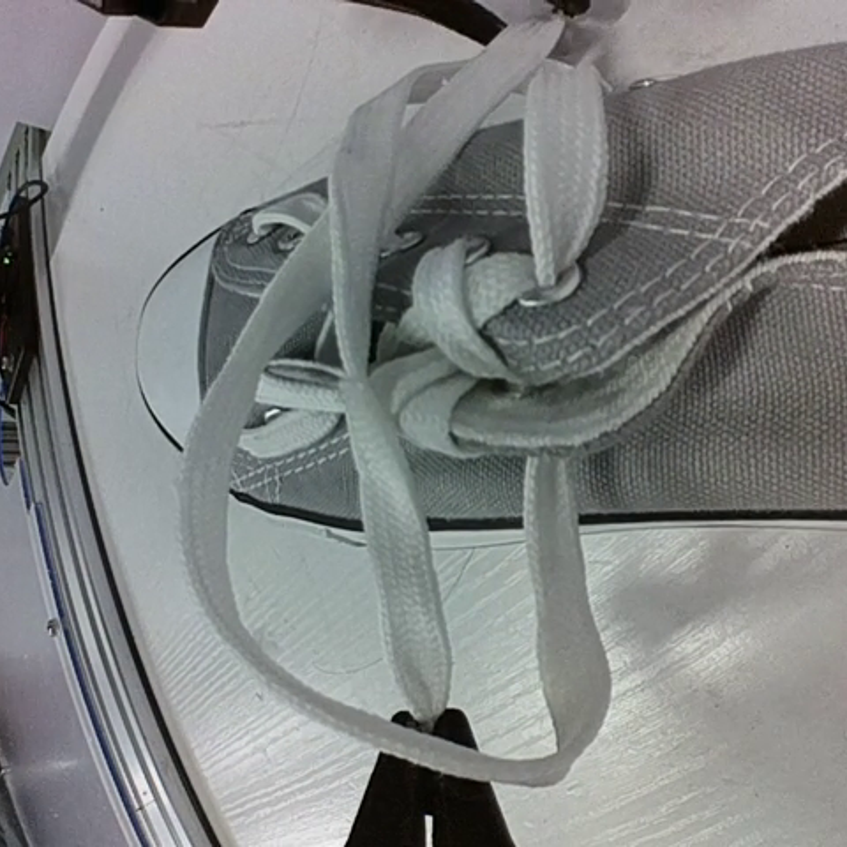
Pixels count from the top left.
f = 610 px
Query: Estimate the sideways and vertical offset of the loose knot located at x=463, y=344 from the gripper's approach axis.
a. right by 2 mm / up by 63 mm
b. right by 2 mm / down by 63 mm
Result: a.
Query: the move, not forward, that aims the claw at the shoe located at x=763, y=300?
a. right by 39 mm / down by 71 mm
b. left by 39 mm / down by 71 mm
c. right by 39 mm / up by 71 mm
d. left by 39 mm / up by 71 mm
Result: c.
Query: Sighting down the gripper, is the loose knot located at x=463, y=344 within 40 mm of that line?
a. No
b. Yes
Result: a.
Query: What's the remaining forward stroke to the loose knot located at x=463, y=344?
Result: 12 mm
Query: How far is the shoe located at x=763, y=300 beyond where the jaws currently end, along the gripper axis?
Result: 6 mm
